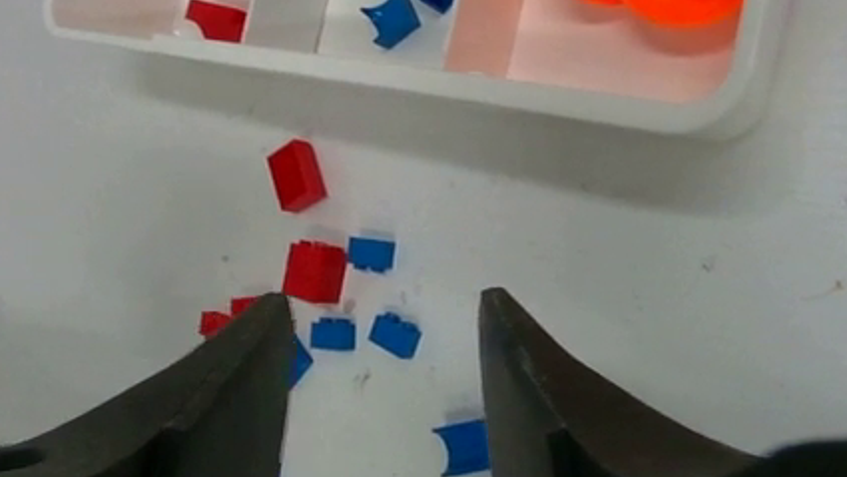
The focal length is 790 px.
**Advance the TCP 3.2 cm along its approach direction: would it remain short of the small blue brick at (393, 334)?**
yes

